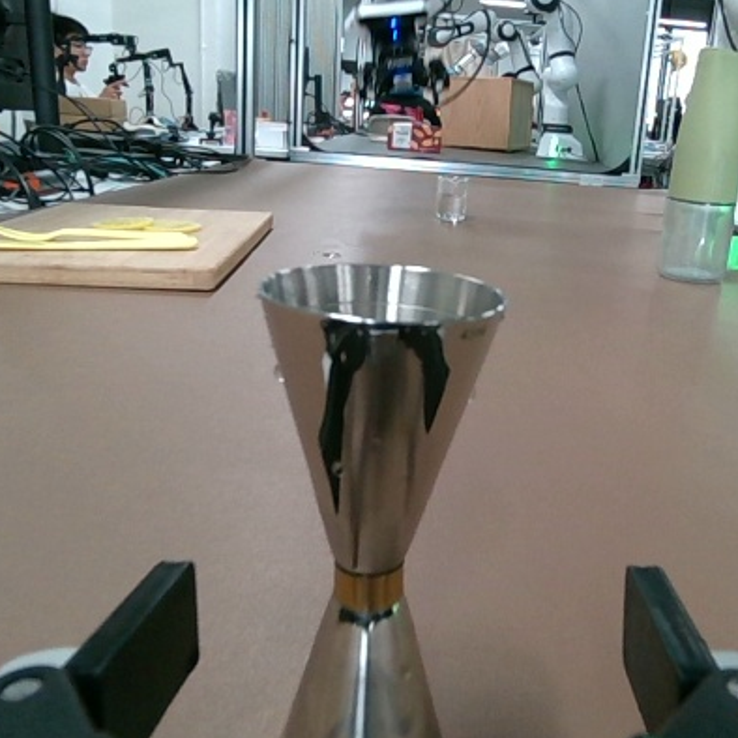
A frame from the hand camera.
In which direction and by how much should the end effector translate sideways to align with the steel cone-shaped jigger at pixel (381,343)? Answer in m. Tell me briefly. Something like 0.003 m left.
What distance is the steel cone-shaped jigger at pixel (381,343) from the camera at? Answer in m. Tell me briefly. About 0.123 m from the camera.
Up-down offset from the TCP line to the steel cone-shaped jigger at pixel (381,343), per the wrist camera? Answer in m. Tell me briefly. Estimate: 0.059 m up.
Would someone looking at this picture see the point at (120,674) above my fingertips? No.
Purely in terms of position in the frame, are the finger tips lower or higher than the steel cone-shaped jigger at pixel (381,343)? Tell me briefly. In the frame, the finger tips appear lower than the steel cone-shaped jigger at pixel (381,343).
